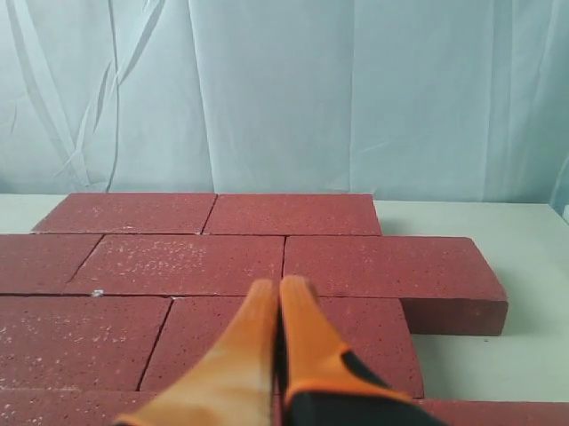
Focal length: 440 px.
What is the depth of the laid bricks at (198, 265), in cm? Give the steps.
Physical span ≈ 23.8 cm
Edge pixels: (82, 265), (281, 265)
Span in the image = 281 - 82 = 199 px
Distance = focal length · physical span / span in the image = 440 · 23.8 / 199 = 52.6 cm
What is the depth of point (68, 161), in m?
0.82
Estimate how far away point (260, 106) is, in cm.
72.7
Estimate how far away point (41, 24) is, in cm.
70.5
